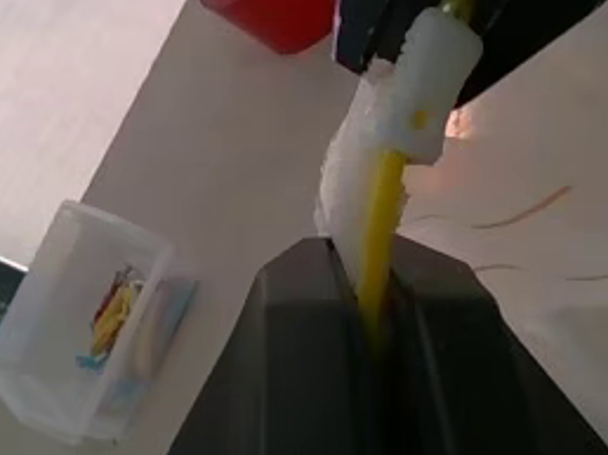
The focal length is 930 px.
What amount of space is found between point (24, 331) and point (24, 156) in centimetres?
38.5

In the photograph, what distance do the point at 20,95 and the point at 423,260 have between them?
773 millimetres

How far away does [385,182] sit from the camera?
0.081 metres

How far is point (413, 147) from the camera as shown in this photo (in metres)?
0.080

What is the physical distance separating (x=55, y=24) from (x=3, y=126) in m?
0.101

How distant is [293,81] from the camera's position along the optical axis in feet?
1.477

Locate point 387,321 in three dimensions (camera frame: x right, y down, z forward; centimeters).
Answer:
(0.7, 0.8, 7.9)

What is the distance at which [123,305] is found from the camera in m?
0.425

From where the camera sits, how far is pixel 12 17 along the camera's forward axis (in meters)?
0.776

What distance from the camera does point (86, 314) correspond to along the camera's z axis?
44.4 centimetres

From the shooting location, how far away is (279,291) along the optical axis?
0.250ft

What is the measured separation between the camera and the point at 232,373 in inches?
2.80

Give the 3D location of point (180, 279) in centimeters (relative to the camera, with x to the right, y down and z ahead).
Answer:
(-5.8, 2.4, 43.1)

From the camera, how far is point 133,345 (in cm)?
41.5

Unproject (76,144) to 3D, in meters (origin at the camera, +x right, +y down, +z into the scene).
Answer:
(-0.209, -0.075, 0.840)
